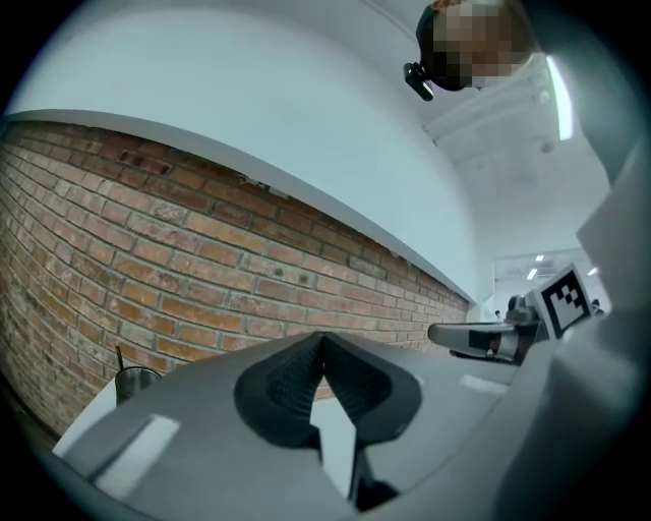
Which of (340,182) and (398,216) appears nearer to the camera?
(340,182)

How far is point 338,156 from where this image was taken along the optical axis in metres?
0.42

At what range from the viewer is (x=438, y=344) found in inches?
5.75

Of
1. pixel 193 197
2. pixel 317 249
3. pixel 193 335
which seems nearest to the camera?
pixel 193 335

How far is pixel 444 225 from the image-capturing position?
858 mm

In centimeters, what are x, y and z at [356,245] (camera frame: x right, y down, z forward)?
(13.4, -5.6, 61.4)

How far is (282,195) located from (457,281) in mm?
1298

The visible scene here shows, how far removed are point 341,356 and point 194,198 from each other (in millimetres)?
503

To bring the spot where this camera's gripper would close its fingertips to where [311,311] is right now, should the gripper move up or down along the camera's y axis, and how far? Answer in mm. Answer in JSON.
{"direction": "down", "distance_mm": 120}

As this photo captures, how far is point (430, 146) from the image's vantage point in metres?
1.01

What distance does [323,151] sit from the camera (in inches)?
15.68

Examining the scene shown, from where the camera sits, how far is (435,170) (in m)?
0.94

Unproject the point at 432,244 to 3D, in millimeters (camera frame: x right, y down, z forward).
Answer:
(583, -79, 718)

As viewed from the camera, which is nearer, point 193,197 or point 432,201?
point 193,197

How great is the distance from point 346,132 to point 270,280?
569 mm

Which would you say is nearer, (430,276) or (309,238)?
(309,238)

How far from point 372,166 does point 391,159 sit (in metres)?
0.17

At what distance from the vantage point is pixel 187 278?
0.32 meters

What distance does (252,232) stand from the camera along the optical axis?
16.50 inches

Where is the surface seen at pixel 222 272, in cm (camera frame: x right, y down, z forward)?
(-27.1, 3.4, 36.9)

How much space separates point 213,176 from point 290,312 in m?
0.48

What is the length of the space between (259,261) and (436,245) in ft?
2.91

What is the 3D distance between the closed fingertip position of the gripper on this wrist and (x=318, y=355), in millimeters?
22

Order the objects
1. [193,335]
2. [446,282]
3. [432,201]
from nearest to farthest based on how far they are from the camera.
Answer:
1. [193,335]
2. [432,201]
3. [446,282]

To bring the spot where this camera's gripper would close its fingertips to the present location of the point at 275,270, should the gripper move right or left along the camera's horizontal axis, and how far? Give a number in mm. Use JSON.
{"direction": "left", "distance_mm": 151}

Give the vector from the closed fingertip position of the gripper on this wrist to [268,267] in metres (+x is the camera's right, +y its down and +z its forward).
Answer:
(-0.170, -0.031, 0.324)

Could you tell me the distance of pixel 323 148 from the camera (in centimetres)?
39.9
